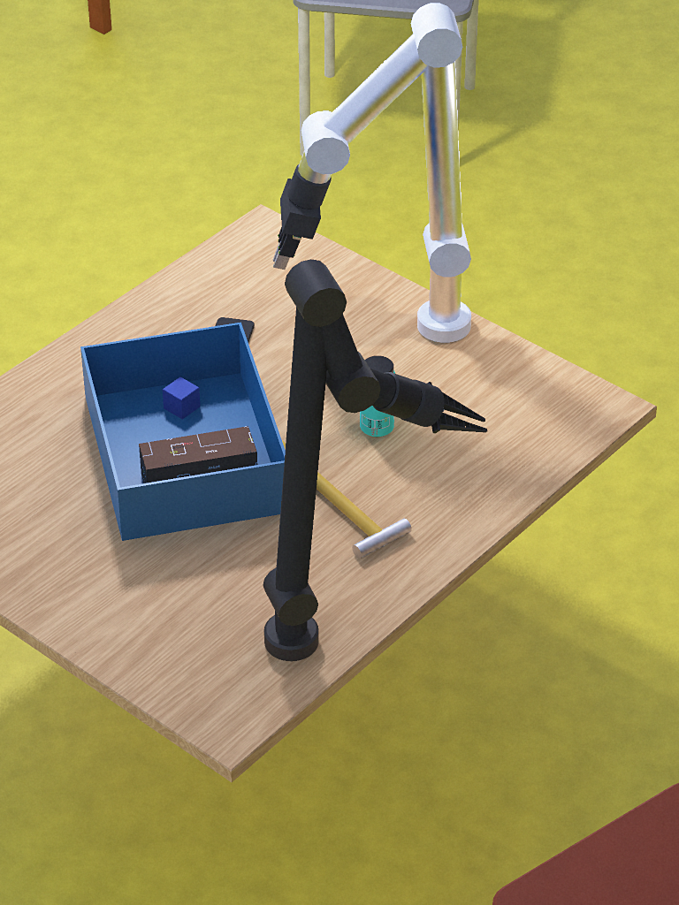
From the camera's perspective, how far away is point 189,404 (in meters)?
4.27

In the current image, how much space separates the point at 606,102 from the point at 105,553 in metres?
2.67

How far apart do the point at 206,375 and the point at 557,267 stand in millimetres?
1515

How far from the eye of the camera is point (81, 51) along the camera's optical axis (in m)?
6.36

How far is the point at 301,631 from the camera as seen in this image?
3.81 metres

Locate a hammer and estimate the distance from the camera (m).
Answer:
[362,520], 4.039 m

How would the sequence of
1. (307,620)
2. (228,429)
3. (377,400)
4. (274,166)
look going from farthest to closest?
(274,166), (228,429), (307,620), (377,400)

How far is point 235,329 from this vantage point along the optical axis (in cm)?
430.1

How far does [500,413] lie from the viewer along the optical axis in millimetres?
4290

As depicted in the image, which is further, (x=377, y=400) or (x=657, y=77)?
(x=657, y=77)

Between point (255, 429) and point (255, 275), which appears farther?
point (255, 275)

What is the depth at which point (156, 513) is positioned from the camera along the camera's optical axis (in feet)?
13.17

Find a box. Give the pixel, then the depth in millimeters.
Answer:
(197, 454), 4090 millimeters

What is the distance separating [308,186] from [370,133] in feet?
6.30

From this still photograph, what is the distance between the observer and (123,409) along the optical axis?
4294 millimetres

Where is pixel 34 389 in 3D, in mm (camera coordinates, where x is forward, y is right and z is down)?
(4343, -570, -118)

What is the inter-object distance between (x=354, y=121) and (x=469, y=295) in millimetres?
1483

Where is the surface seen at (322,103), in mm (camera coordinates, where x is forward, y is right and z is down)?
(6160, -46, -925)

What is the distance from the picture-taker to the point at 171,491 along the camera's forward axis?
3.99 meters
